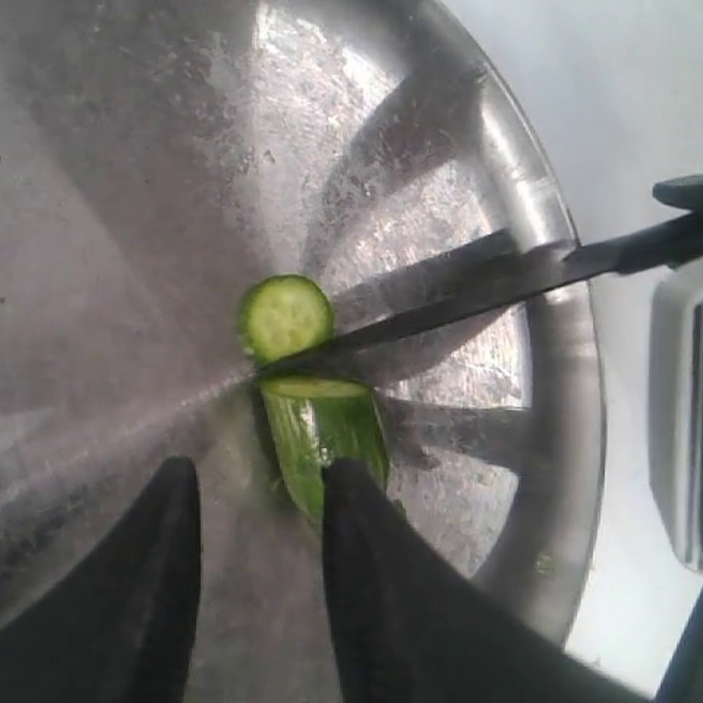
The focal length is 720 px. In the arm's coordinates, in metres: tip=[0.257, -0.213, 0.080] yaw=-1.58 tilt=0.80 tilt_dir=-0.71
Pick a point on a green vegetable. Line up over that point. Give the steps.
Green vegetable: at (327, 437)
Where the gripper would land: (121, 502)
Offset right in the picture ≈ 0.034 m
Offset up in the picture ≈ 0.014 m
Picture right, in the arm's axes = (cos(yaw), sin(yaw)) = (cos(-1.58), sin(-1.58)) = (-0.009, -1.000)
Picture up, in the arm's axes = (-sin(yaw), cos(yaw)) = (1.000, -0.009)
Move = offset right × picture right + offset up × picture up = 0.034 × (-0.009, -1.000) + 0.014 × (1.000, -0.009) = (0.014, -0.034) m
Target = tip + move = (0.257, -0.213) + (0.014, -0.034) = (0.271, -0.247) m
Length of the move = √(0.014² + (-0.034)²) = 0.037 m
Lined up already (within 0.02 m)? 0.037 ≥ 0.02, so no
